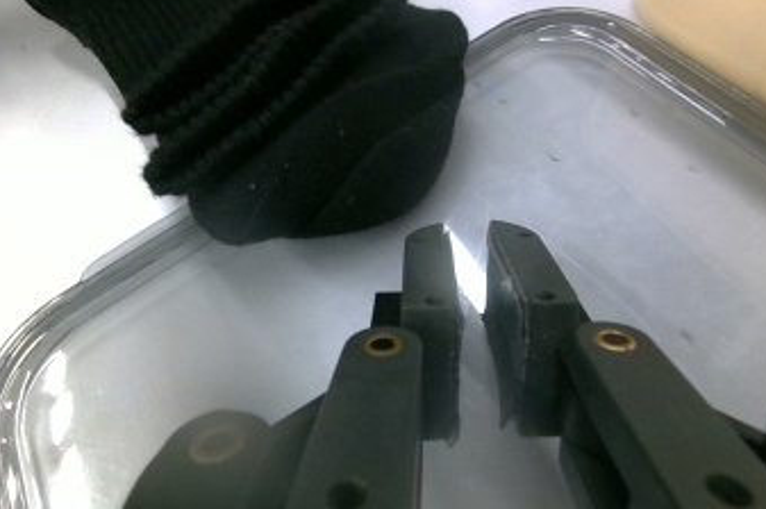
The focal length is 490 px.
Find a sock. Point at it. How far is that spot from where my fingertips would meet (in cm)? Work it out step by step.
Where the fingertips would meet: at (462, 273), depth ≈ 11.2 cm
Sock: at (339, 173), depth ≈ 10.9 cm
Forward = object depth - fingertip depth = 10.9 - 11.2 = -0.3 cm
Right of the fingertips ≈ -2.7 cm
Down from the fingertips ≈ -2.2 cm
Total distance = √(forward² + right² + down²) = √((-0.3)² + (-2.7)² + (-2.2)²) = 3.5 cm
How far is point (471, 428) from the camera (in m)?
0.10
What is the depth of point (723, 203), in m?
0.12
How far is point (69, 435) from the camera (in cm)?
11.3
